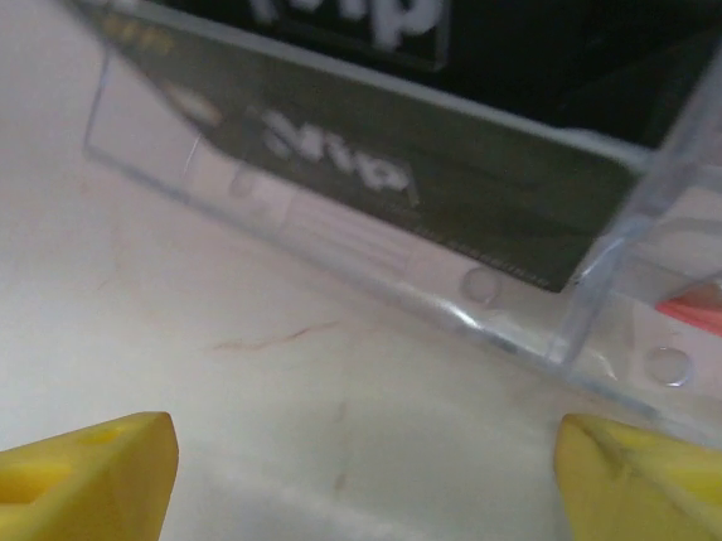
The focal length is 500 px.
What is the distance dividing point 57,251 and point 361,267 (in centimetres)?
9.4

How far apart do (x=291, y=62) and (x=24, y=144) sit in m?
0.13

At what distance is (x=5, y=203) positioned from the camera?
0.15m

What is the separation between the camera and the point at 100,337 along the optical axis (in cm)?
13.6

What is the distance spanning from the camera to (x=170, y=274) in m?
0.13

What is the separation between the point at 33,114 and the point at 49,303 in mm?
58

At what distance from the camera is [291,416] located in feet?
0.38

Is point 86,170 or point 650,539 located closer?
point 650,539

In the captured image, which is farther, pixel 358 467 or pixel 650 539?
pixel 358 467

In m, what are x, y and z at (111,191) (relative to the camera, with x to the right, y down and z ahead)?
(-0.069, -0.022, 0.136)

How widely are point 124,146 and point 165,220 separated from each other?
1.01 inches

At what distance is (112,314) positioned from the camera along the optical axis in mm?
135

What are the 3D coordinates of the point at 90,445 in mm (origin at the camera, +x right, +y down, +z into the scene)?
(-42, 27, 77)

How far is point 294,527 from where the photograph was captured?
115mm

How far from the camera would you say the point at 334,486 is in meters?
0.11

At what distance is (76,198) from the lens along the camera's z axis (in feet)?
0.46

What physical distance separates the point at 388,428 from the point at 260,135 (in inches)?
2.61

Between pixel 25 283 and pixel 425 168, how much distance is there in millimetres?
133

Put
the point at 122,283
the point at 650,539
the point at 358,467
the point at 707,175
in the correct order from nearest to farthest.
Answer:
the point at 650,539 < the point at 707,175 < the point at 358,467 < the point at 122,283

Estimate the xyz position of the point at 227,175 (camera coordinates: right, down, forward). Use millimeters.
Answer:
(-33, -24, 123)

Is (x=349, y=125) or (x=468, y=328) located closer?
(x=349, y=125)

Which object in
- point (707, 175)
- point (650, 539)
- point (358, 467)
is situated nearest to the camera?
point (650, 539)

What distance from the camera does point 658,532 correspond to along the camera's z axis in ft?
0.21
